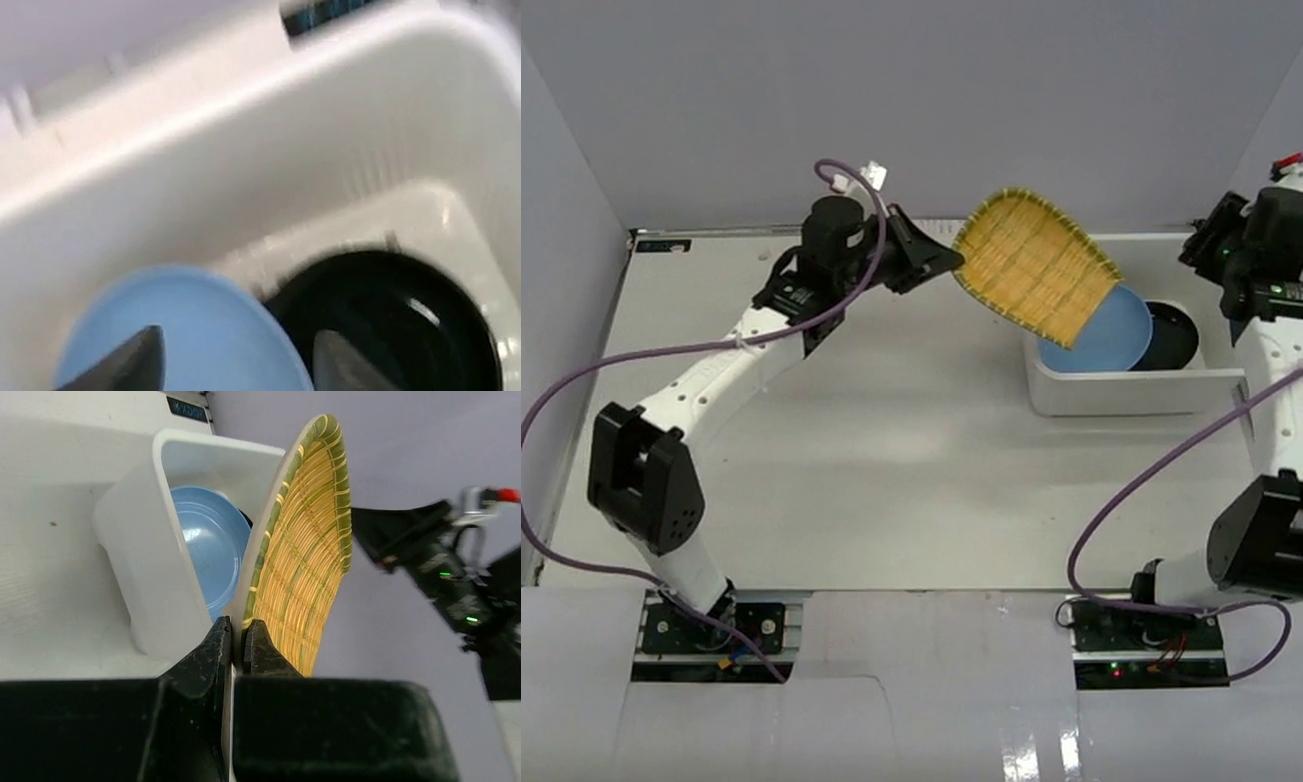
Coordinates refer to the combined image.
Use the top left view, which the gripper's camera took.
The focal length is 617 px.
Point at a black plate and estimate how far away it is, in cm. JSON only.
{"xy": [403, 347], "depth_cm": 33.7}
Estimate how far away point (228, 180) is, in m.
0.336
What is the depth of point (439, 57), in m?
0.277
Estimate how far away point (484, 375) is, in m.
0.313
